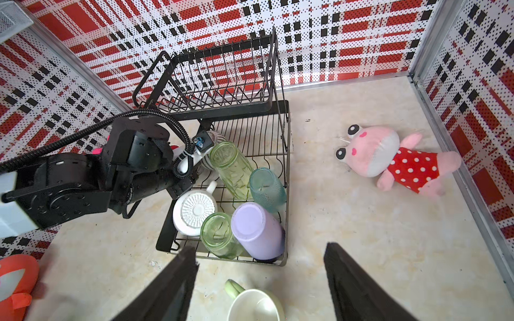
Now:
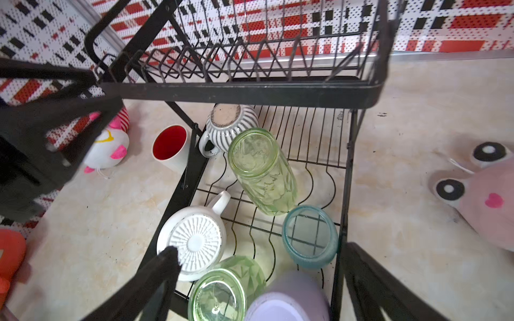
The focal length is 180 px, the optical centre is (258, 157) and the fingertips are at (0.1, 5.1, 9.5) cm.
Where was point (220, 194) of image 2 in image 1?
[210, 183]
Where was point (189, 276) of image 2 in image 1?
[197, 229]
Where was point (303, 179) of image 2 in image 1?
[262, 166]
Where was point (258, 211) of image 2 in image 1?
[236, 198]
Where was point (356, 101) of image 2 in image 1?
[262, 108]
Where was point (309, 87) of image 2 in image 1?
[244, 105]
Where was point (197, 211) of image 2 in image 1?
[197, 191]
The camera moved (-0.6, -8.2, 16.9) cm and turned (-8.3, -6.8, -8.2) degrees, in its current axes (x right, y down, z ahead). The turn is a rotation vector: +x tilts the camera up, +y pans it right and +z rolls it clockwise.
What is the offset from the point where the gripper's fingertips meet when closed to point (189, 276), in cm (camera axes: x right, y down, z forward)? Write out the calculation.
Match in image 1: (197, 229)
Lens distortion: small
With the camera's turn undone = (197, 229) rotated by (8.3, 6.8, 8.2) degrees = (215, 191)
Shift in y = 191 - 276 = -85 px
Pixels from centre = 191 - 157 = 34 px
Depth = (focal length · move down - pixels from centre · move ahead) / shift = (180 · (-8.2) - 34 · 16.9) / (-85) = (-1476 - 574.6) / (-85) = -2050.6 / (-85) = 24.1 cm
Right of the camera ≈ -9.3 cm
Down from the camera ≈ 14.8 cm
From the fingertips = (right, down, depth) - fingertips = (-9.3, 14.8, 24.1) - (0.1, 5.1, 9.5) = (-9.4, 9.7, 14.6) cm
Between the fingers? no
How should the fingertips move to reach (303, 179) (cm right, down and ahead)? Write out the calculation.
Match in image 1: (262, 166)
Lens distortion: small
With the camera's turn undone = (262, 166) rotated by (8.3, 6.8, 8.2) degrees = (284, 142)
Shift in y = 142 - 179 = -37 px
Pixels from centre = 142 - 157 = -15 px
Depth = (focal length · move down - pixels from centre · move ahead) / shift = (180 · (-8.2) - (-15) · 16.9) / (-37) = (-1476 - (-253.5)) / (-37) = -1222.5 / (-37) = 33.0 cm
Right of the camera ≈ 8.2 cm
Down from the camera ≈ 3.7 cm
From the fingertips = (right, down, depth) - fingertips = (8.2, 3.7, 33.0) - (0.1, 5.1, 9.5) = (8.1, -1.4, 23.5) cm
Between the fingers? no
